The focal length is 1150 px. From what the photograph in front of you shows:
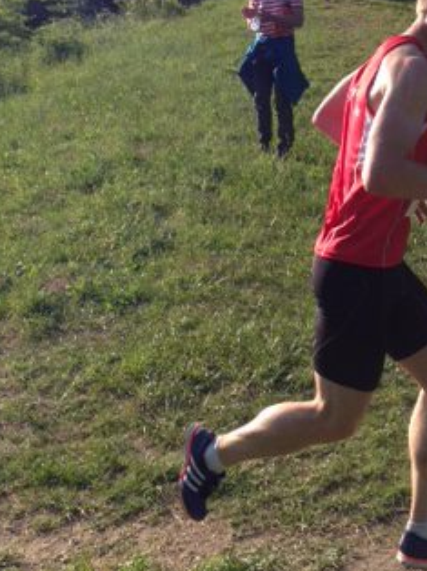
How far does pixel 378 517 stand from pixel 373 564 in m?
0.34

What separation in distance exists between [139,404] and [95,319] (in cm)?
127

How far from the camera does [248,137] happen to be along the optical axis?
33.0 ft

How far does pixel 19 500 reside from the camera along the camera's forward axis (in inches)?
191

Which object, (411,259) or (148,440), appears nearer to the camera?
(148,440)

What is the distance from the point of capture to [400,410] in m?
5.19

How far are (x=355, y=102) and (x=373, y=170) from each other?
1.36 ft

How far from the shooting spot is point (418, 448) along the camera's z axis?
12.2 ft

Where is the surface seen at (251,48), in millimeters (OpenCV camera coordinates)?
(315, -1971, 9458)

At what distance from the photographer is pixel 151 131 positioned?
416 inches

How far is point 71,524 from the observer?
460 cm

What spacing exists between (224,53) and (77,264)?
7.78 meters

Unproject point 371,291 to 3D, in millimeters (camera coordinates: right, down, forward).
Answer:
(485, 20, 3529)

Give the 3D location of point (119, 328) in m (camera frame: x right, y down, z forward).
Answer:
(-0.53, 0.24, 6.52)

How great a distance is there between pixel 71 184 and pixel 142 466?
4744mm

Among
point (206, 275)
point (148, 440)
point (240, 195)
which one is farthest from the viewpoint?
point (240, 195)

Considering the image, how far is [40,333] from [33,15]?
1576 cm

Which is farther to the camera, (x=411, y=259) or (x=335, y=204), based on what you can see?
(x=411, y=259)

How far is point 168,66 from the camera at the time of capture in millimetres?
14111

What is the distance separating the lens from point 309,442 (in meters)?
3.76

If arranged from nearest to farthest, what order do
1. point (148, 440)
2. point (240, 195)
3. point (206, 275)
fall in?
point (148, 440)
point (206, 275)
point (240, 195)

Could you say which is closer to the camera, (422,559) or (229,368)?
(422,559)

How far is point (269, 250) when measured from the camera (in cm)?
733
